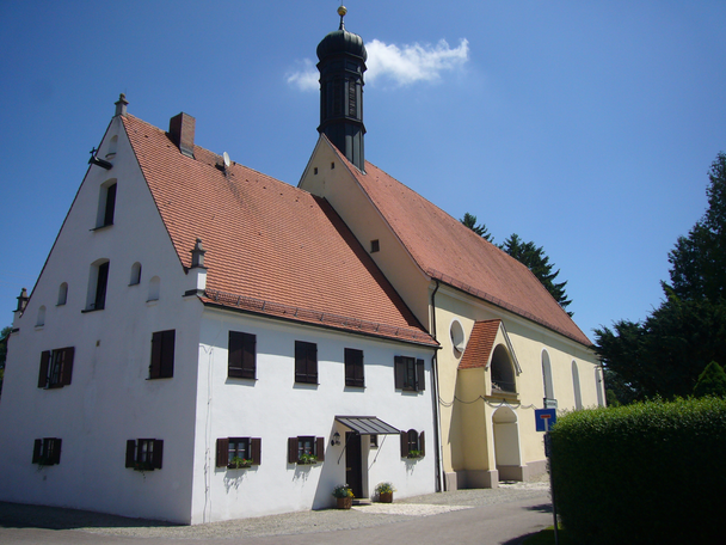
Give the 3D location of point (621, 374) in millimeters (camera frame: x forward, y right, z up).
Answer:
(28656, 12494, -4934)

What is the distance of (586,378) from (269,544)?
107 ft

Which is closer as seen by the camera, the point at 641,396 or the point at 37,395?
the point at 37,395

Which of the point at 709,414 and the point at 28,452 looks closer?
the point at 709,414

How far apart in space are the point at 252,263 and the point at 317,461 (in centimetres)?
584

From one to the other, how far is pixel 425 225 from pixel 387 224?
17.8 feet

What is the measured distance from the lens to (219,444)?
13820mm

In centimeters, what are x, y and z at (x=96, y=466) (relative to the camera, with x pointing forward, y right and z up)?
(1526, -687, -499)

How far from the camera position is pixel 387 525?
13445 millimetres

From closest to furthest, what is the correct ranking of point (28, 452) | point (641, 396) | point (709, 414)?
point (709, 414) < point (28, 452) < point (641, 396)

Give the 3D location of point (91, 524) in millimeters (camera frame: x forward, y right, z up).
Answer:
(13133, -6017, -5567)

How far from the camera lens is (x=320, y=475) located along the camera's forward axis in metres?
16.2

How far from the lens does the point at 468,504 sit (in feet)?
56.2

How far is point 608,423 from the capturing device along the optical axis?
10.4 m

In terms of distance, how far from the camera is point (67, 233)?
1928cm

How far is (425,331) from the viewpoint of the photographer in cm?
2219

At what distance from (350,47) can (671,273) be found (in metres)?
32.3

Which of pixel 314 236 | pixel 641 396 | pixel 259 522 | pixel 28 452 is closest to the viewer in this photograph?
pixel 259 522

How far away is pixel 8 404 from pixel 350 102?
61.6ft

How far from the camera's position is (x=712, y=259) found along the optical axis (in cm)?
3806

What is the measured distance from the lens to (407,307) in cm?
2286

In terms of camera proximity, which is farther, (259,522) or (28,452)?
(28,452)

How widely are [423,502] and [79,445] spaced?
9917 millimetres
